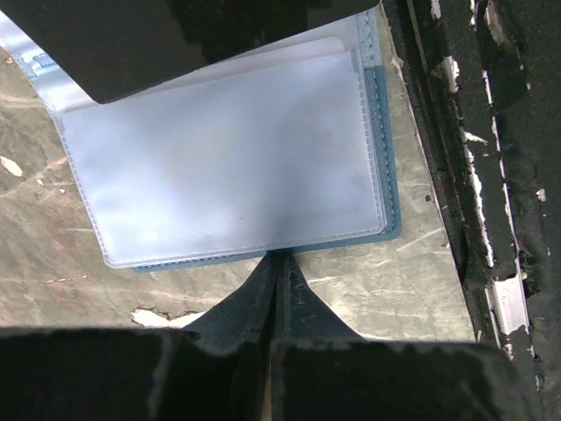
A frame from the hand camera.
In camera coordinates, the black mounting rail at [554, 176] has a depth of 12.0 cm.
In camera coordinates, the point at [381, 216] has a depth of 12.5 cm.
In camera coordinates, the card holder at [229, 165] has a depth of 12.3 cm.
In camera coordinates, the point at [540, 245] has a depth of 13.4 cm.
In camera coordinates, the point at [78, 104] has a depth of 12.4 cm.
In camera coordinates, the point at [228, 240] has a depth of 13.2 cm.
